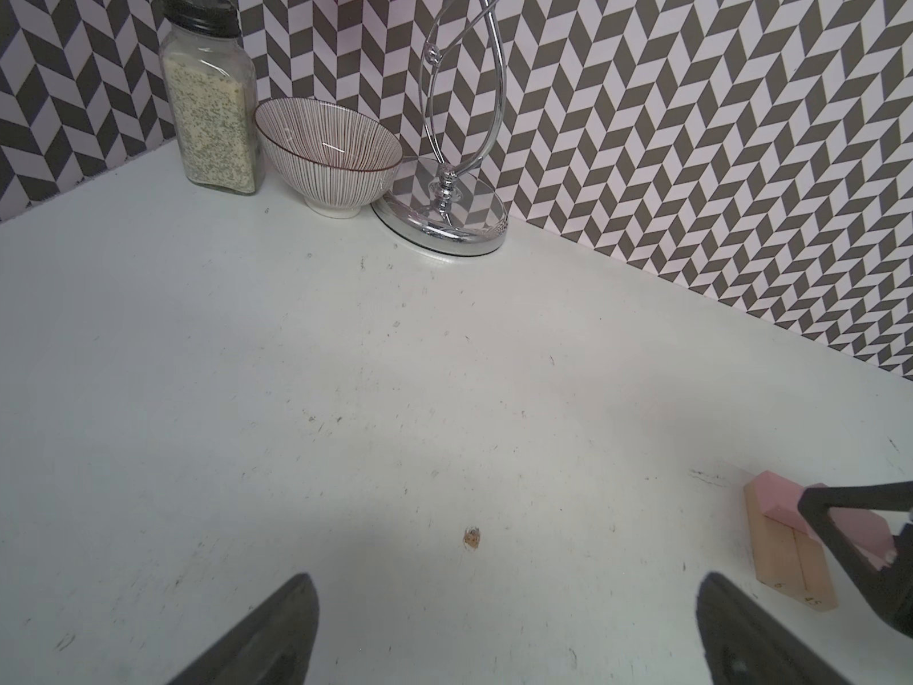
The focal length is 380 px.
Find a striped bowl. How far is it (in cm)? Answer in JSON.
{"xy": [333, 153], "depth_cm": 37.3}
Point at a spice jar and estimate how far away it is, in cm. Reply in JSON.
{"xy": [203, 58], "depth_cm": 26.3}
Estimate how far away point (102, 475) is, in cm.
17.8
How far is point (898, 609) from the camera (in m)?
0.169
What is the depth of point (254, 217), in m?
0.323
